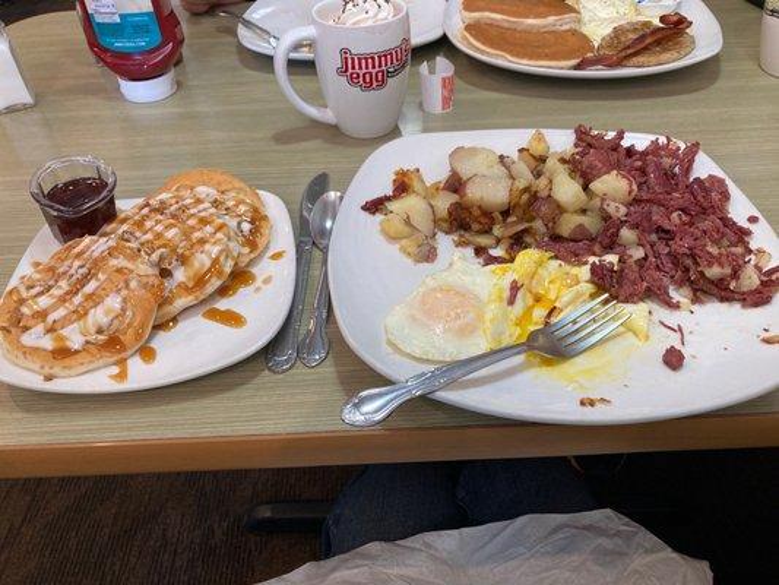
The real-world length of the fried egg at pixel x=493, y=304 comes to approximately 17.0 cm.
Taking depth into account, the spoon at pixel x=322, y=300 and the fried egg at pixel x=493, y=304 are 12.0 cm apart.
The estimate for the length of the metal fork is 18.8 cm.
